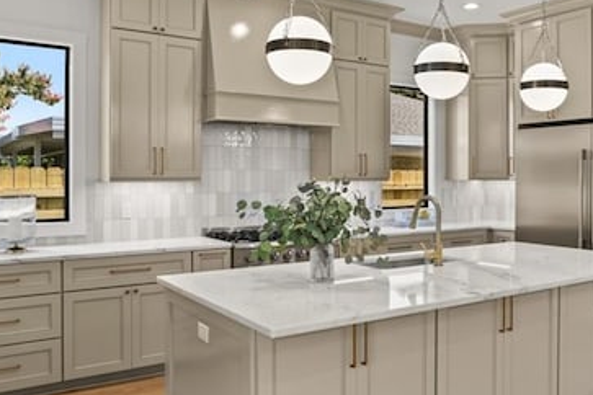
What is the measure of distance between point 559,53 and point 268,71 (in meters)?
2.42

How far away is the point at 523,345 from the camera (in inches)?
114

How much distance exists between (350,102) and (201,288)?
122 inches

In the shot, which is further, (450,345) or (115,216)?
(115,216)

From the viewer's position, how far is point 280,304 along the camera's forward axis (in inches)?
91.2

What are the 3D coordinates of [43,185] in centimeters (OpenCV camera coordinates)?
(-171, -8, 449)

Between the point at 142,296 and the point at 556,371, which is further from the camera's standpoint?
the point at 142,296

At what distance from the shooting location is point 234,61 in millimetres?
4640

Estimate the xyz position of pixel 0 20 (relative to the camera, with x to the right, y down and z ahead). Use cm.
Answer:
(-190, -115, 430)

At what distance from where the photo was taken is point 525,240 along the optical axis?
5.32 metres

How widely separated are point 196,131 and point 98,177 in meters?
0.75

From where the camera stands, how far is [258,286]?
2665mm

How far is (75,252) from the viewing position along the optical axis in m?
4.11

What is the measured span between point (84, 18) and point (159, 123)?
2.94ft

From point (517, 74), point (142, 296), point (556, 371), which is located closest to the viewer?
point (556, 371)

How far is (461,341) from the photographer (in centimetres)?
267

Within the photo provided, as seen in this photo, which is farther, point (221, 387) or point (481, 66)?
point (481, 66)

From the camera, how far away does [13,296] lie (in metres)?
3.86

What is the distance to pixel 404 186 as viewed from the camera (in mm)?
6209

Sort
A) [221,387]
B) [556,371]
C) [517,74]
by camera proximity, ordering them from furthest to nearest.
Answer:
[517,74]
[556,371]
[221,387]

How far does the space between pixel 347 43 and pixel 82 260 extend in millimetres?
2754

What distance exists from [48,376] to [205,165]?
1.85m

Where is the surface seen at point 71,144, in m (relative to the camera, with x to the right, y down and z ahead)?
(-1.55, -0.37, 4.54)
